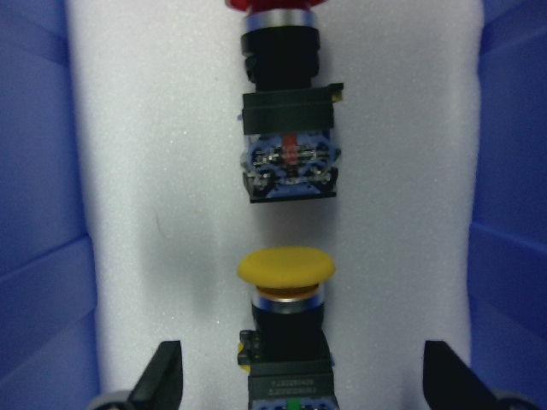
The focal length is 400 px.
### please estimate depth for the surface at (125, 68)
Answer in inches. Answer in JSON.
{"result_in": 6.5}

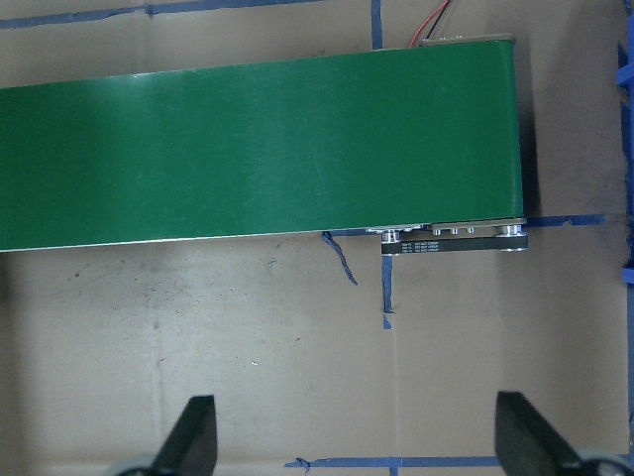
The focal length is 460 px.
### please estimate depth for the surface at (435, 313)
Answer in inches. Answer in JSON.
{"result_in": 18.3}

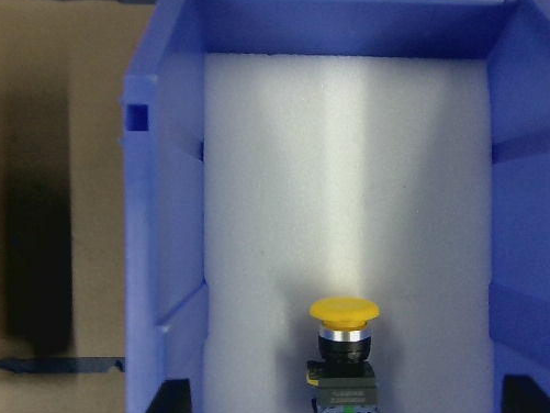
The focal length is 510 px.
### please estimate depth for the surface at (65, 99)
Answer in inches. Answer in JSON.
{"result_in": 13.4}

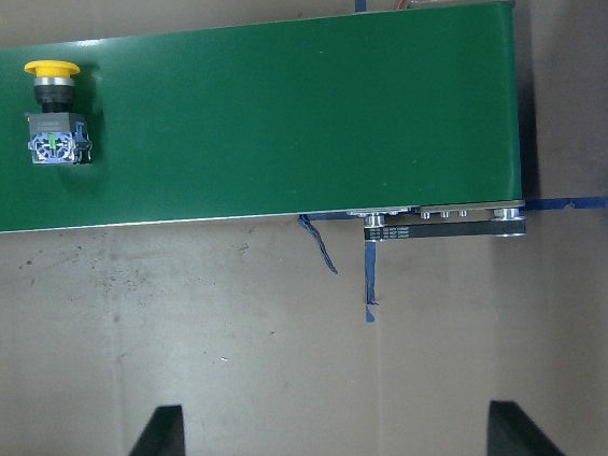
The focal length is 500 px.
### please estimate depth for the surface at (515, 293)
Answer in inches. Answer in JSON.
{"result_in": 17.9}

